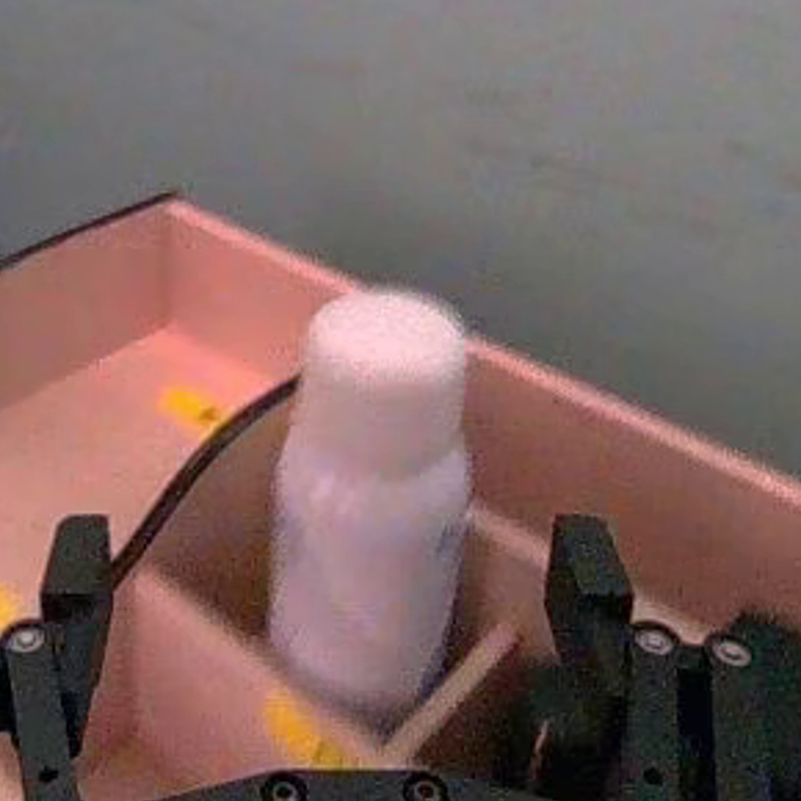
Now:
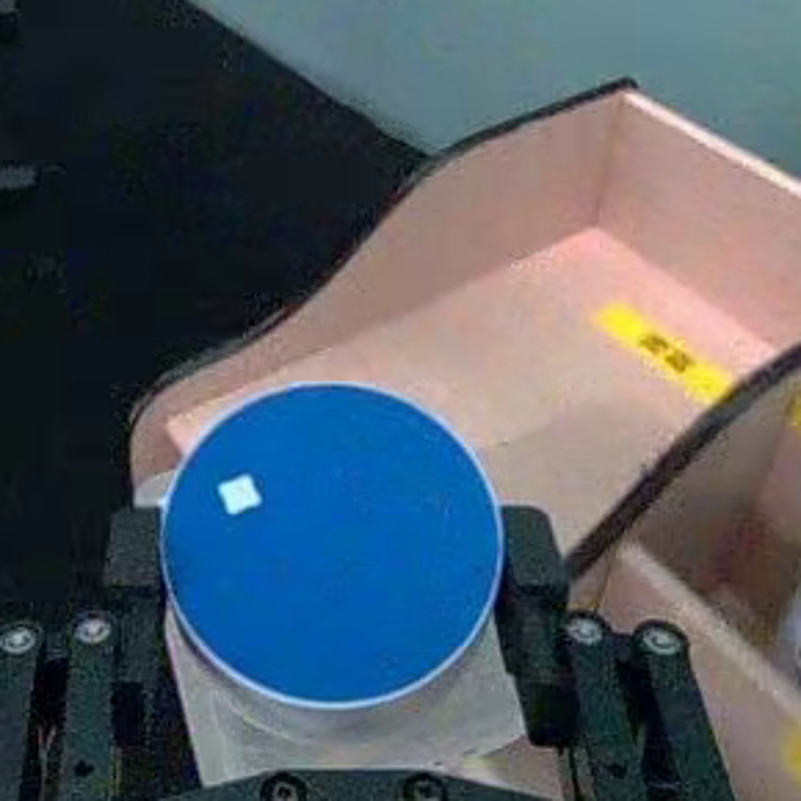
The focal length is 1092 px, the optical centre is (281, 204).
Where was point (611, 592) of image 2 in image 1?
[139, 620]
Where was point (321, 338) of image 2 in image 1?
out of view
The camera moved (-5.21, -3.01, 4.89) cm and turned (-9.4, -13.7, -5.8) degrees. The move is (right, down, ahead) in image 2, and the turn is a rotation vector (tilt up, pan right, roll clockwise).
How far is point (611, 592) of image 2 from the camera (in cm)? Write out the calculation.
Match in image 1: (139, 620)
Lens distortion: small
Without the rotation = (139, 620) rotated by (9.4, 13.7, 5.8) degrees = (372, 421)
Disparity in x = 372 - 611 = -239 px
Pixels from centre = 372 - 281 = 91 px
Depth = (focal length * move right - pixels from centre * move ahead) / disparity = (1092 * (-5.21) - 91 * 4.89) / (-239) = (-5689.32 - 444.99) / (-239) = -6134.31 / (-239) = 25.7 cm
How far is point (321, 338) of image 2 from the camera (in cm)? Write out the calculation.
Match in image 1: out of view, so can't triangulate
Depth ~ 32.8 cm
